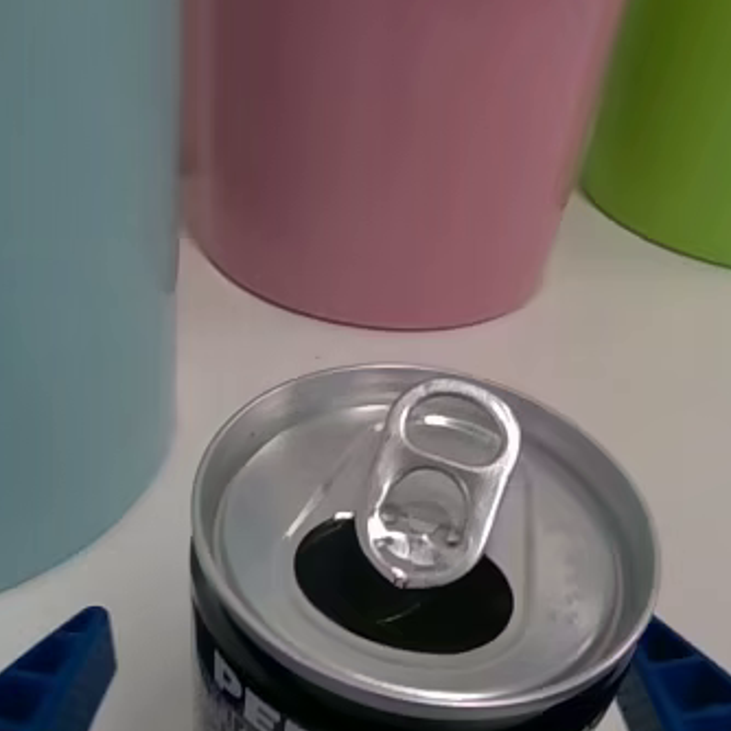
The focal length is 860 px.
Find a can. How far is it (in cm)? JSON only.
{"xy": [399, 637], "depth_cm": 8.8}
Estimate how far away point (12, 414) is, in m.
0.179
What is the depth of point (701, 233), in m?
0.393
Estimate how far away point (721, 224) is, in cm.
38.7
